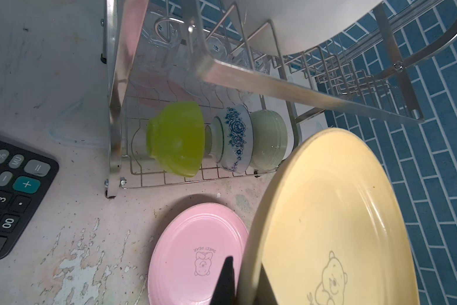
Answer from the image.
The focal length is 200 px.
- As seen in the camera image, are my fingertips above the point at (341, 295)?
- yes
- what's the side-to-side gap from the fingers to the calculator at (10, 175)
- 11.2 inches left
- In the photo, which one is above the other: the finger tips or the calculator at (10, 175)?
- the calculator at (10, 175)
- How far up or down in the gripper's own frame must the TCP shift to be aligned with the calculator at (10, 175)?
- 1.9 inches down
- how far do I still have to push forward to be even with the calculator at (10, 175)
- 5.9 inches
